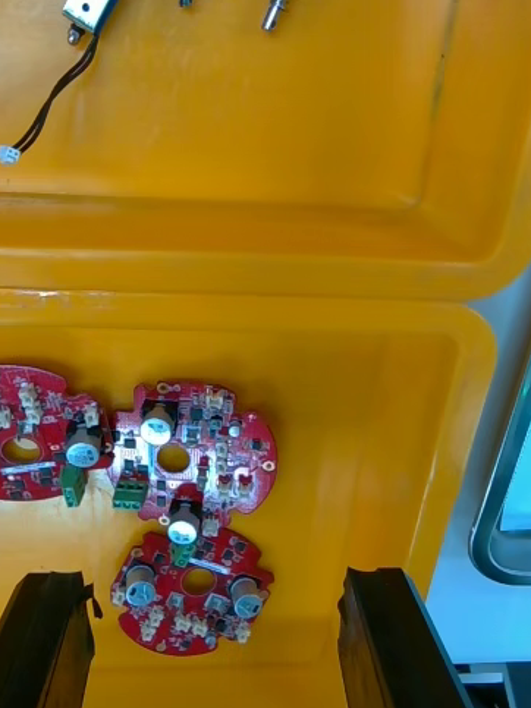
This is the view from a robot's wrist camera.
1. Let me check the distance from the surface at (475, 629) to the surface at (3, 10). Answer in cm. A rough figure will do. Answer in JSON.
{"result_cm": 45}
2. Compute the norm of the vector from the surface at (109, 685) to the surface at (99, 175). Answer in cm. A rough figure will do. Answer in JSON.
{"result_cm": 32}
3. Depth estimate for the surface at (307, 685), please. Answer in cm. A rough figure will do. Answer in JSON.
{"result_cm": 39}
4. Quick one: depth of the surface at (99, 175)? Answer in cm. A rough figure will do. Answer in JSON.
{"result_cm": 24}
